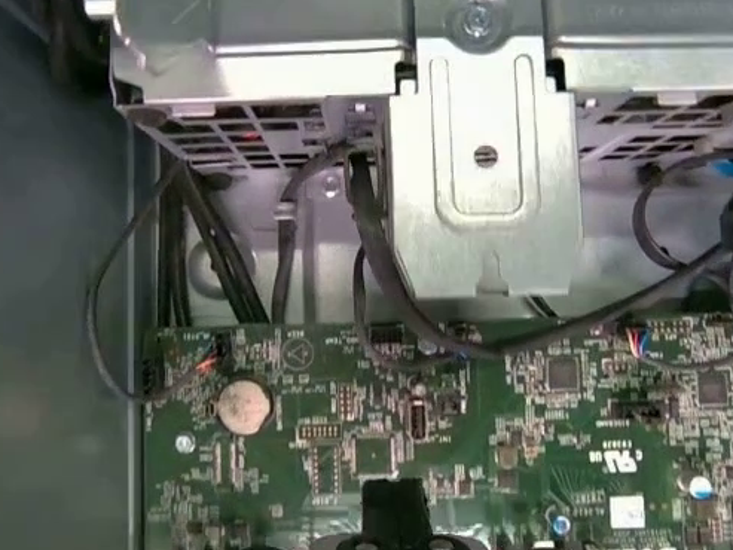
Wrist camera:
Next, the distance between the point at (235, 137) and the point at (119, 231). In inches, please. 2.4
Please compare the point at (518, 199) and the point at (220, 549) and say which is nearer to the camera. point at (518, 199)
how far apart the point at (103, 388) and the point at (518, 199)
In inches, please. 5.9
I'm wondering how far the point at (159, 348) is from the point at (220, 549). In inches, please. 3.2
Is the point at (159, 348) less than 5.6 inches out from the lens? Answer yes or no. No.
